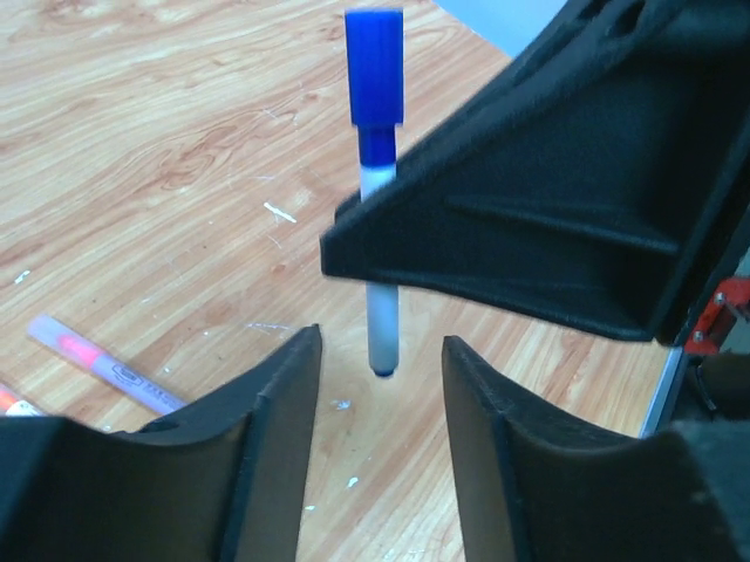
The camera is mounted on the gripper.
Query: For alignment with the small white scrap located at column 277, row 211, what lateral step should the arm take? [centimeters]
Result: 7.8 to the left
Query: Advance the TCP 30 cm along its approach direction: would it remain short of the small white scrap located at column 277, row 211? (yes/no)
Result: No
Query: How long is a straight line from the fingertips to the small blue pen cap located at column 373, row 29? [centimeters] Just the number.
Result: 9.1
